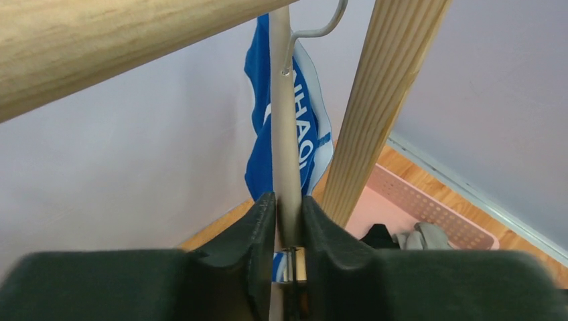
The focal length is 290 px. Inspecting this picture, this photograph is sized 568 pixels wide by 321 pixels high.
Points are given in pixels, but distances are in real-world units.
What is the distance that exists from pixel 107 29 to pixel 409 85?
0.721 ft

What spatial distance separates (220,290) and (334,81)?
63.3 centimetres

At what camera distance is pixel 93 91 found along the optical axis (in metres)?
0.33

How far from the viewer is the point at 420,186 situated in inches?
28.21

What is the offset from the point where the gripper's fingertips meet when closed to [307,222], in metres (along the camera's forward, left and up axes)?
(-0.042, -0.008, -0.003)

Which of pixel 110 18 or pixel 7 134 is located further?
pixel 7 134

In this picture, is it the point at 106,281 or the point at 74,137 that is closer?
the point at 106,281

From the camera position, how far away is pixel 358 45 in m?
0.61

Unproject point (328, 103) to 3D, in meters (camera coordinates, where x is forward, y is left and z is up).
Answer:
(0.673, -0.092, 0.138)

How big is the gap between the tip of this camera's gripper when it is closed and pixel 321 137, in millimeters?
40

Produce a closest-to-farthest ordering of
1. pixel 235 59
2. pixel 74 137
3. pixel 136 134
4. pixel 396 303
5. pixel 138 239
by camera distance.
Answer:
pixel 396 303 → pixel 74 137 → pixel 136 134 → pixel 235 59 → pixel 138 239

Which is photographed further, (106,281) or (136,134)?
(136,134)

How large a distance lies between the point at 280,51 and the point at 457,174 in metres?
0.79

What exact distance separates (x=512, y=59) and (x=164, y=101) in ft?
2.11

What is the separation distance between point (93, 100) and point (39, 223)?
0.617ft

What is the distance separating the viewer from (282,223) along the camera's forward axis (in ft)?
0.42

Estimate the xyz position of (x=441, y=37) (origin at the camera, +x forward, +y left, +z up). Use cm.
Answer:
(64.3, -34.3, 28.3)

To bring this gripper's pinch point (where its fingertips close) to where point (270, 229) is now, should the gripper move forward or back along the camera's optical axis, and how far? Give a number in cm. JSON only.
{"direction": "back", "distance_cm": 4.0}

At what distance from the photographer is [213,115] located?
0.47 meters

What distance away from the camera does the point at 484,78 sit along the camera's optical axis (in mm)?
616

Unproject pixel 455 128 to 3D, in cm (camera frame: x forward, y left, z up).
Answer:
(72.7, -42.1, 8.8)

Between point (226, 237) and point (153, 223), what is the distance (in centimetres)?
49.7

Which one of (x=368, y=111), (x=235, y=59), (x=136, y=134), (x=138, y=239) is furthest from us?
(x=138, y=239)

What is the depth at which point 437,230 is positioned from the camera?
0.56m

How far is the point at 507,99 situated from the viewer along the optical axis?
23.70 inches

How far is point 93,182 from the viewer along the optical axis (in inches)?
15.54

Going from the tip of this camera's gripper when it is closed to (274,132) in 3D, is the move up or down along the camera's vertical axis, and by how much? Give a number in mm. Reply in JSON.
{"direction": "up", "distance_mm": 34}
